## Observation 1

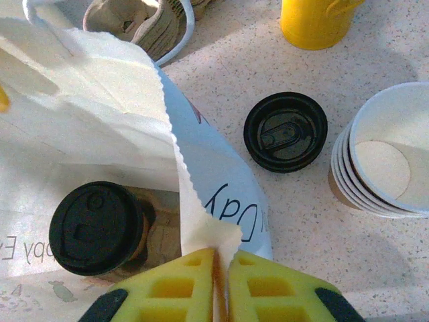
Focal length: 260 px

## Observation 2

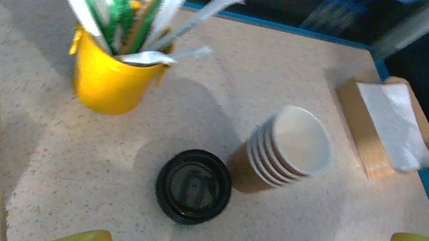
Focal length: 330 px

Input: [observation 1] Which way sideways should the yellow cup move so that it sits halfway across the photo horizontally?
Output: left
